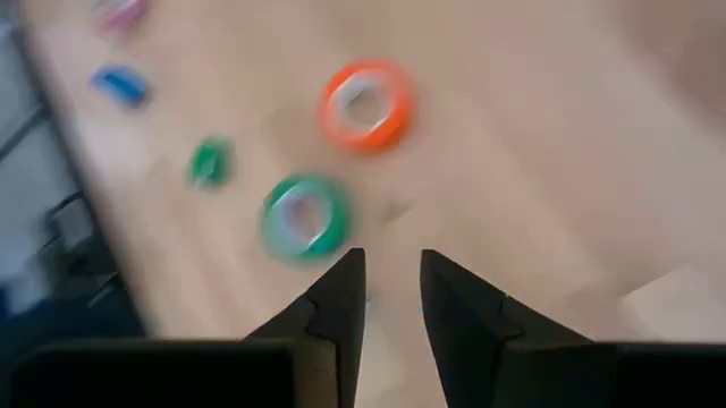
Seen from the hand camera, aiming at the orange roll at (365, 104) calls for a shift up.
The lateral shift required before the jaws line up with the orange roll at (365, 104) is 7 mm to the left.
